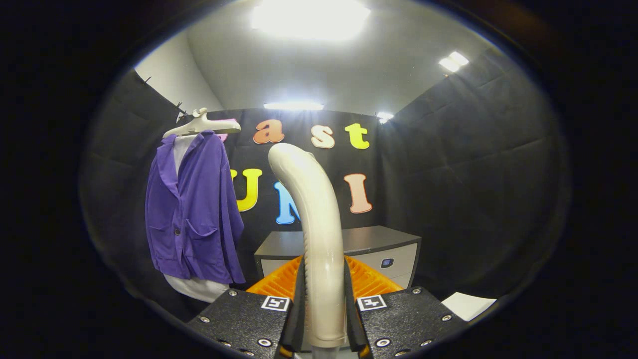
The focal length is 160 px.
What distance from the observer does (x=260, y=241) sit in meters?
0.88

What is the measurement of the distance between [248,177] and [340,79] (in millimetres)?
2249

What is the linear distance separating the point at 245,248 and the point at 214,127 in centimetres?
78.2

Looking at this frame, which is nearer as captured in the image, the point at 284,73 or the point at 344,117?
the point at 344,117

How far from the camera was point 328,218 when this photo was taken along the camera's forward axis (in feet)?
0.41

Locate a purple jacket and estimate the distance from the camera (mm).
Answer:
[192,215], 359 mm

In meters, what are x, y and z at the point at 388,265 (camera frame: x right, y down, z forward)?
(0.197, 0.277, 0.418)

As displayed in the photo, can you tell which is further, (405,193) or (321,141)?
(321,141)

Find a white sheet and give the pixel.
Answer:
(468, 304)

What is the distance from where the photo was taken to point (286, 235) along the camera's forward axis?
0.60 m

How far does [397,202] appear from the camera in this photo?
0.97 meters

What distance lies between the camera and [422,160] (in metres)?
0.82

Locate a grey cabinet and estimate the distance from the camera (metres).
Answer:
(383,250), 0.427 metres

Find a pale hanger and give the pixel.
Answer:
(202, 125)

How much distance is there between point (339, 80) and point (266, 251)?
270.2cm

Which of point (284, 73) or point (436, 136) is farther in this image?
point (284, 73)

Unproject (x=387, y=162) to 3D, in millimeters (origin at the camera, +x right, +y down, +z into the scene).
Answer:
(449, -191, 1088)

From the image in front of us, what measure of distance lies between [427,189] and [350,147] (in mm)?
608

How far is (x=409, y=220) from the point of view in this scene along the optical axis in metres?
0.88

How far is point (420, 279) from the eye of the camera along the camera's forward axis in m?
0.67

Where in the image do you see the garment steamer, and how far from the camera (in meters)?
[313, 219], 0.123 meters

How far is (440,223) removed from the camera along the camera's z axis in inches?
26.36
